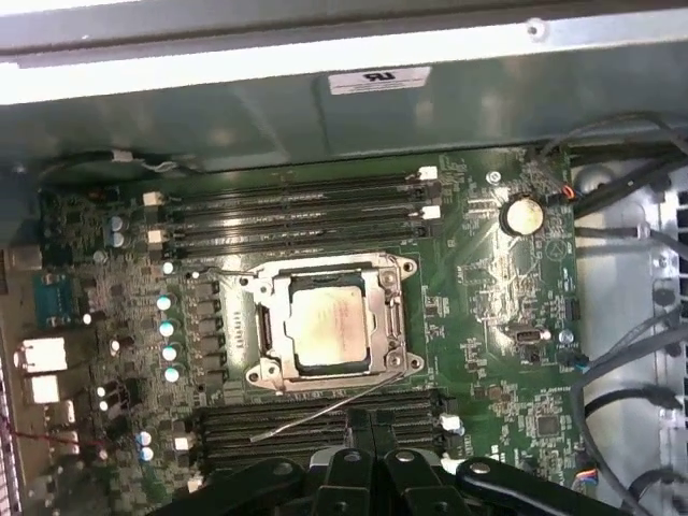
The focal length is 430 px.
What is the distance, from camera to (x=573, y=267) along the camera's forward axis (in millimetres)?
242

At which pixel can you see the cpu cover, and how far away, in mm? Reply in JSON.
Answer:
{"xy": [278, 321], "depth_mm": 239}

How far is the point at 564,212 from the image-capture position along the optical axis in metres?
0.241

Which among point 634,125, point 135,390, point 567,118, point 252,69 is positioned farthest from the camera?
point 135,390

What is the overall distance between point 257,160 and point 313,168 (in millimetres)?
32

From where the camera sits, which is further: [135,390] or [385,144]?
[135,390]

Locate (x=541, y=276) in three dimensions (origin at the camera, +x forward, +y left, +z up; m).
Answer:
(0.243, -0.114, -0.008)

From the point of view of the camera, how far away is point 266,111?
15.1cm

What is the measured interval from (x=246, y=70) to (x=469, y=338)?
0.199 m

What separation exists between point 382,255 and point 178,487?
0.183 m

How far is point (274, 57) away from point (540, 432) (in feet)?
0.818

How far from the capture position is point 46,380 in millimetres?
220

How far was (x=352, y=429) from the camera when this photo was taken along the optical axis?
0.142 m

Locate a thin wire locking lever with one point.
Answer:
(342, 403)

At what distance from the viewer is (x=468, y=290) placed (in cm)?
24.4

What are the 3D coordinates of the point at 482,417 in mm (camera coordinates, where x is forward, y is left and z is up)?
(248, -82, -90)

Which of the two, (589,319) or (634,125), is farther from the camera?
(589,319)

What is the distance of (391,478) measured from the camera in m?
0.104

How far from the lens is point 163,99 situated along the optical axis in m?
0.134
